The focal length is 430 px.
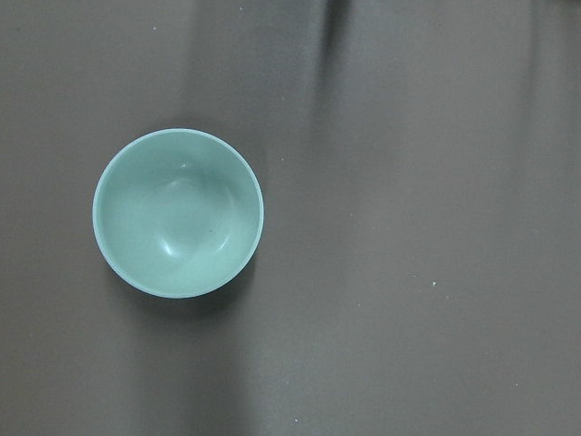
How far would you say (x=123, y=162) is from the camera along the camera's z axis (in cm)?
34.4

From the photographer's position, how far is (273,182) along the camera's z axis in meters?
0.400

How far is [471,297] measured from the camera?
1.316 feet

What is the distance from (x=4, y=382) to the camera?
37.9cm

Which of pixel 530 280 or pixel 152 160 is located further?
pixel 530 280

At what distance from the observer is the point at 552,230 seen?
0.407m

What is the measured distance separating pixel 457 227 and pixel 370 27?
20.9 centimetres

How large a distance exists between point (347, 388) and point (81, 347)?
0.245 meters

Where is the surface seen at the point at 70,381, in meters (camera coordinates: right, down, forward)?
(-0.198, 0.146, 0.382)

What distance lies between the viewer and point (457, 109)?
41.0 centimetres

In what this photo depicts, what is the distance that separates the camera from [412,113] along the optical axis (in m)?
0.408

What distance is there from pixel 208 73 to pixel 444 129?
0.231 meters

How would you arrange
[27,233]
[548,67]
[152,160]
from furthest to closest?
[548,67] → [27,233] → [152,160]

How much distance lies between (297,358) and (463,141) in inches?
10.16

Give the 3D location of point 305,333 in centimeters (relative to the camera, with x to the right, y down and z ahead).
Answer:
(1.4, 10.6, 39.3)

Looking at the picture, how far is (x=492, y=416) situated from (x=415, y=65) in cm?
33.9

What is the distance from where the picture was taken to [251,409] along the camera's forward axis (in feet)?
1.270

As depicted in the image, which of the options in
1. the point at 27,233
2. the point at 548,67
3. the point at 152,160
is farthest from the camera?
the point at 548,67

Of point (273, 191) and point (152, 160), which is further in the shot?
point (273, 191)

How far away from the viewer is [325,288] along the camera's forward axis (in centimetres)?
39.6

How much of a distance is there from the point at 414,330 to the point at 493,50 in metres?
0.282

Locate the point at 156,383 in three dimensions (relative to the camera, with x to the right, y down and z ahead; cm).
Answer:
(-12.1, 15.0, 38.5)
